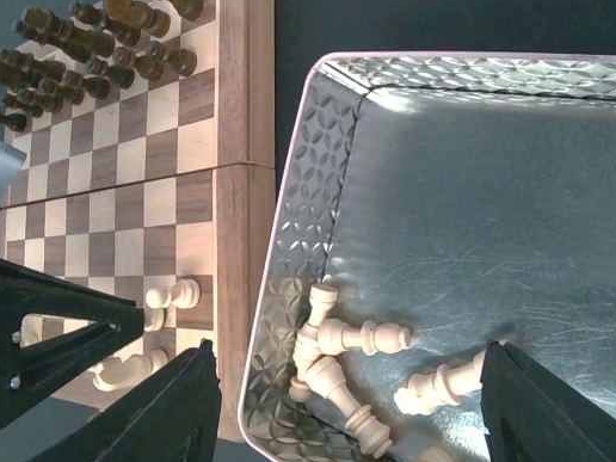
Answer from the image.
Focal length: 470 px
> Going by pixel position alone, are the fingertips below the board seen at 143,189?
Yes.
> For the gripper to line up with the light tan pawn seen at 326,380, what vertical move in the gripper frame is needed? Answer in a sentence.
In the wrist camera image, the vertical offset of the light tan pawn seen at 326,380 from the gripper's pointing line is 93 millimetres down.
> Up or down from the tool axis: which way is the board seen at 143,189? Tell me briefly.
Shift down.
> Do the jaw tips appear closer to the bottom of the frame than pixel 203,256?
Yes.
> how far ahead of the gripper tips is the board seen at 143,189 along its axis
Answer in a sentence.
Counting only the direction the gripper points, the board seen at 143,189 is ahead of the jaw tips by 193 millimetres.
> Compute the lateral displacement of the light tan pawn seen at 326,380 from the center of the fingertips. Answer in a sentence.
In the left-right direction, the light tan pawn seen at 326,380 is displaced from the claw by 9 millimetres left.
